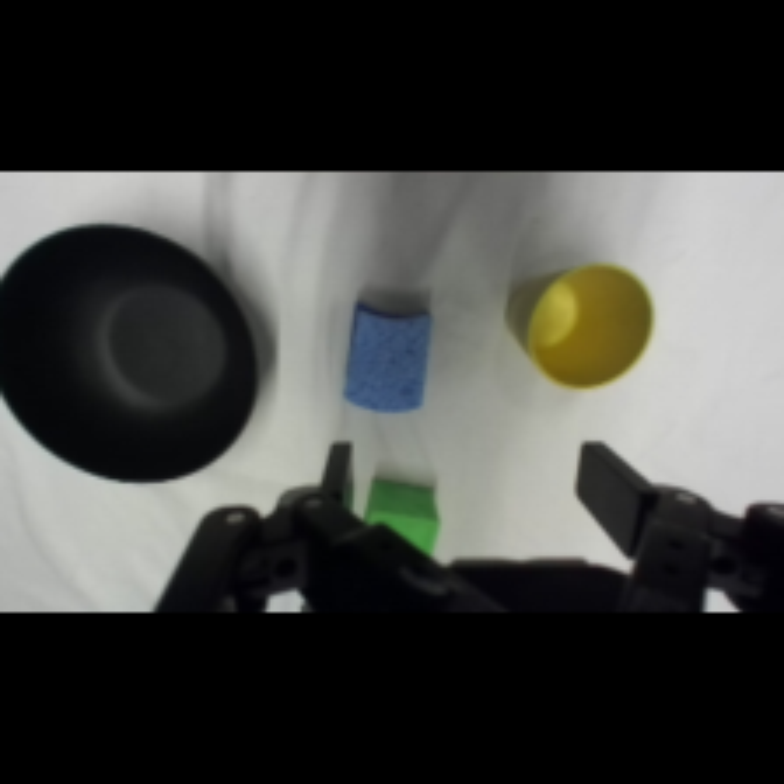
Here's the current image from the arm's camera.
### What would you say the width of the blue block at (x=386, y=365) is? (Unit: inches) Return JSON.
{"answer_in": 2.2}

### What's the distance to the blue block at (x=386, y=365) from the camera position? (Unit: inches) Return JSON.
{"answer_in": 12.0}

